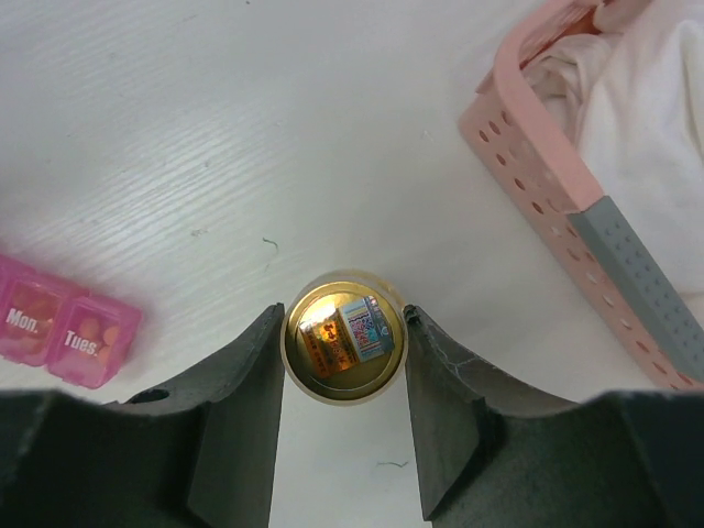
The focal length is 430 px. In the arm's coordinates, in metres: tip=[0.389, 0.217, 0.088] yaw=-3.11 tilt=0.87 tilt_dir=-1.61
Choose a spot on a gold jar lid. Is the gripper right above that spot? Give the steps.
Gold jar lid: at (343, 332)
Going straight down, the gripper lands at: (346, 313)
Error right in the picture ≈ -0.002 m
Error up in the picture ≈ -0.003 m
Picture right, in the arm's axes = (cos(yaw), sin(yaw)) = (cos(-3.11), sin(-3.11)) = (-1.000, -0.032)
Picture up, in the arm's axes = (-sin(yaw), cos(yaw)) = (0.032, -1.000)
Move = error right × picture right + error up × picture up = -0.002 × (-1.000, -0.032) + (-0.003) × (0.032, -1.000) = (0.002, 0.003) m
Goal = tip + move = (0.389, 0.217) + (0.002, 0.003) = (0.391, 0.220) m
Distance to move = √(0.002² + 0.003²) = 0.004 m
Lined up (within 0.02 m)? 0.004 < 0.02, so yes
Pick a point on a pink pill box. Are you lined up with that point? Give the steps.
Pink pill box: at (67, 329)
Going straight down, the gripper lands at: (346, 313)
Error right in the picture ≈ -0.125 m
Error up in the picture ≈ -0.013 m
Picture right, in the arm's axes = (cos(yaw), sin(yaw)) = (cos(-3.11), sin(-3.11)) = (-1.000, -0.032)
Picture up, in the arm's axes = (-sin(yaw), cos(yaw)) = (0.032, -1.000)
Move = error right × picture right + error up × picture up = -0.125 × (-1.000, -0.032) + (-0.013) × (0.032, -1.000) = (0.125, 0.017) m
Goal = tip + move = (0.389, 0.217) + (0.125, 0.017) = (0.514, 0.234) m
Distance to move = √(0.125² + 0.017²) = 0.126 m
Lined up (within 0.02 m)? 0.126 ≥ 0.02, so no
